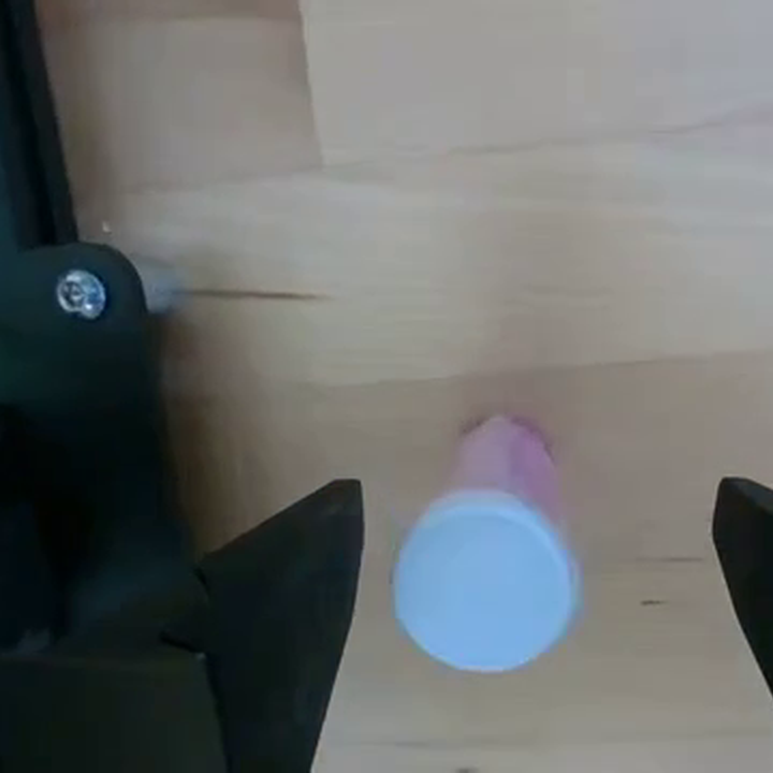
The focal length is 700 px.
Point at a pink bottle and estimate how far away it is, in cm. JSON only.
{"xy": [492, 563], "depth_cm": 9.9}
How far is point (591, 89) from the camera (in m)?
0.142
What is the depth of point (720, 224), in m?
0.145
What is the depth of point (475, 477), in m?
0.108
